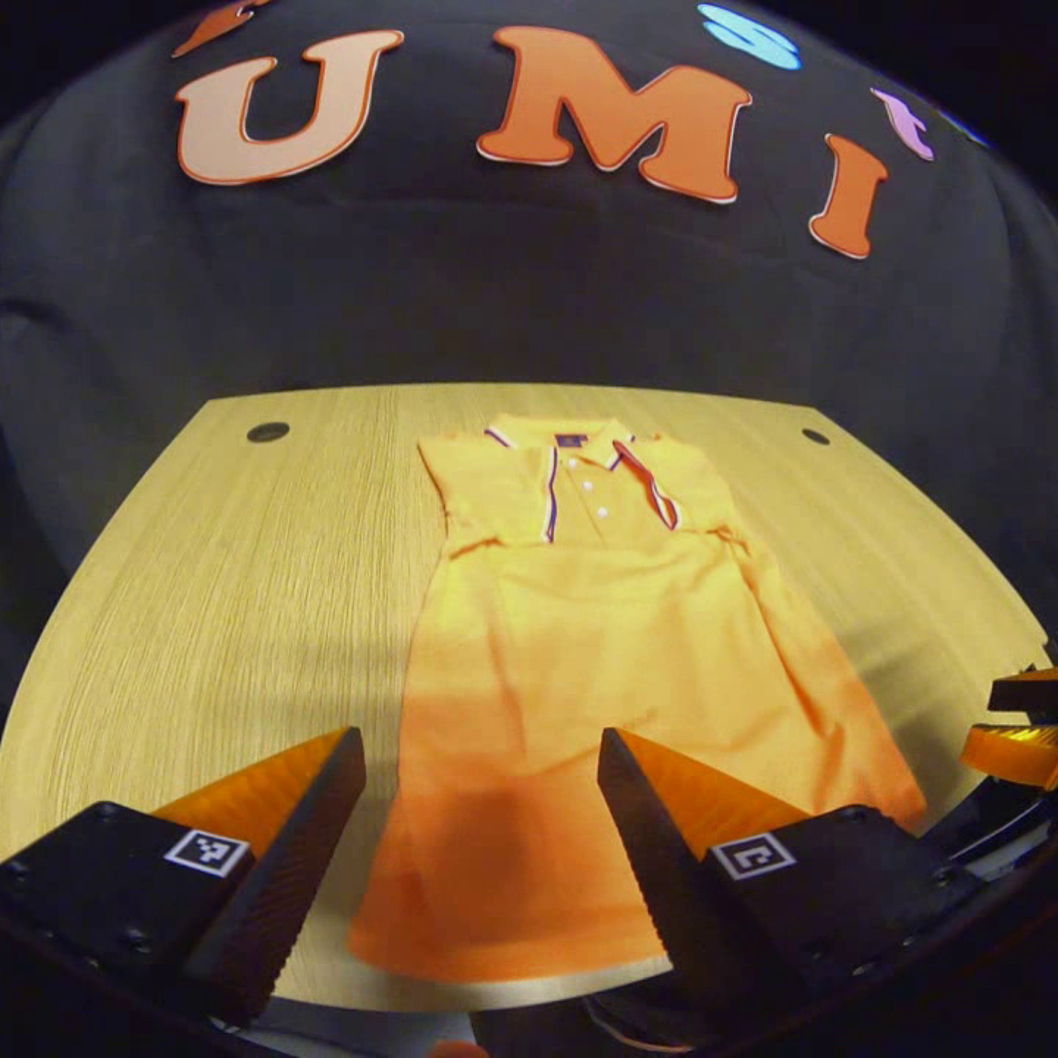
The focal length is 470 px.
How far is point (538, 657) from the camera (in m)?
0.303
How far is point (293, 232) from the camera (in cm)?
46.5
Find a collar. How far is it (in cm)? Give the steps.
Position in the image: (523, 431)
Endpoints: (495, 418), (613, 444)
Span in the image = sqrt((613 - 495)**2 + (444 - 418)**2) = 121 px
True span ~ 14.7 cm
Distance = focal length * true span / span in the image = 470 * 14.7 / 121 = 57.1 cm
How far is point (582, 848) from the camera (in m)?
0.196
